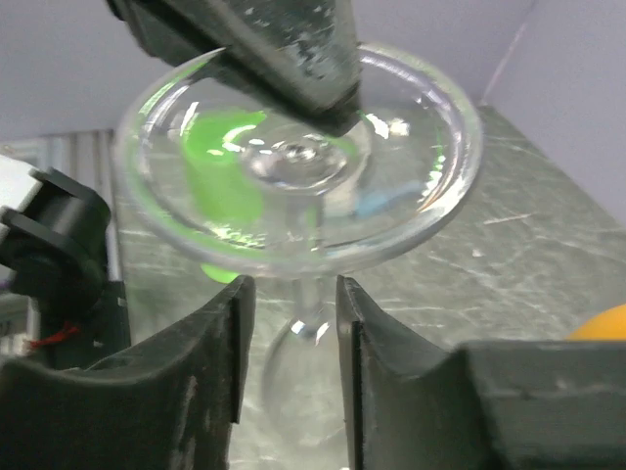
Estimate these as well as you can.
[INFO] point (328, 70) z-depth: 9 cm
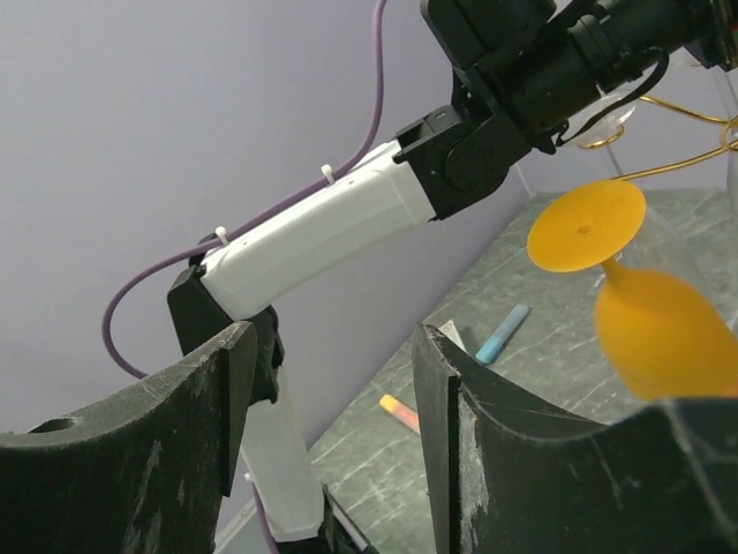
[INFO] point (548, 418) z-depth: 8 cm
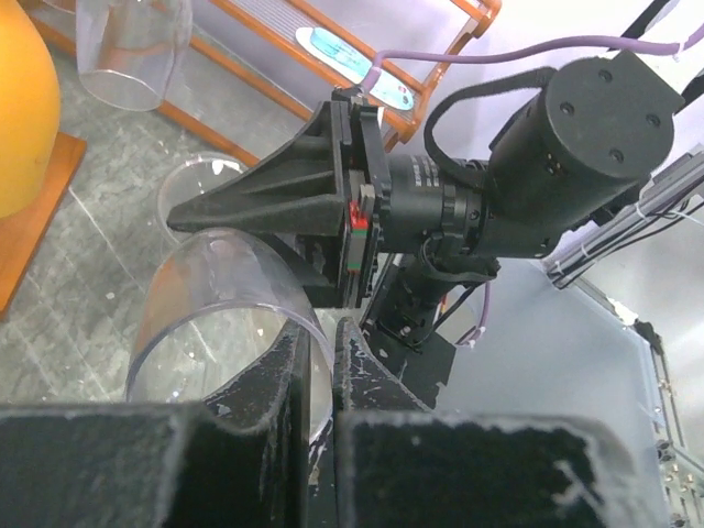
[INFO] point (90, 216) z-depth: 46 cm
